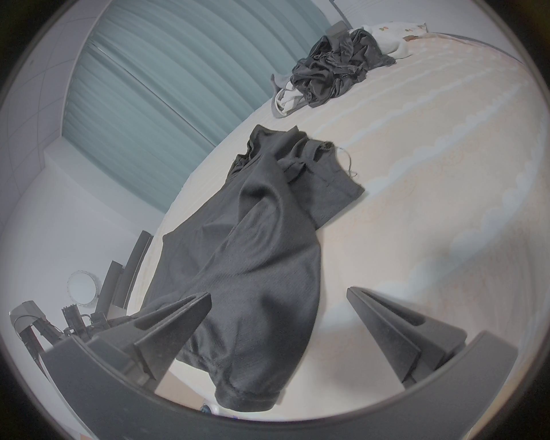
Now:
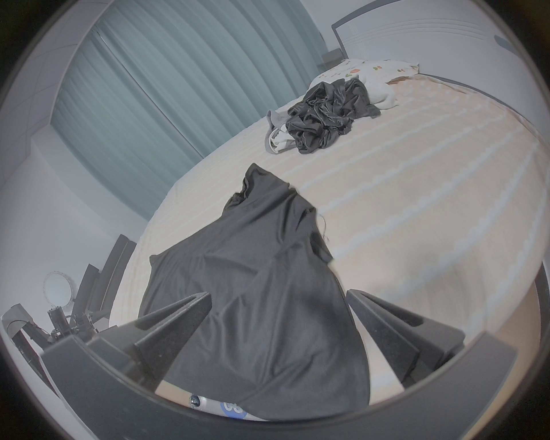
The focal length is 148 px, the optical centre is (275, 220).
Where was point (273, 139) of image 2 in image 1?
[280, 101]
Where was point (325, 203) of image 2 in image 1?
[346, 139]
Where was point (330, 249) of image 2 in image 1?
[361, 186]
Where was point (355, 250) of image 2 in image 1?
[401, 182]
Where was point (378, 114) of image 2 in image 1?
[393, 63]
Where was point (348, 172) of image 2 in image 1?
[370, 106]
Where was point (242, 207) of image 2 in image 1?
[245, 169]
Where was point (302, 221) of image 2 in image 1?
[317, 160]
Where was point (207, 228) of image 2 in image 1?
[210, 200]
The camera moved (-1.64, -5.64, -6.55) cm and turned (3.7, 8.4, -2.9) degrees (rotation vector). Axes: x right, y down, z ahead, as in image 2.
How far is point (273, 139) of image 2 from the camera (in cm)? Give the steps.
Same point in image 1: (280, 101)
Lens distortion: too large to triangulate
Estimated depth ≈ 42.8 cm
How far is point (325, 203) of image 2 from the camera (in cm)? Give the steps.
Same point in image 1: (346, 139)
Lens distortion: too large to triangulate
Estimated depth ≈ 24.0 cm
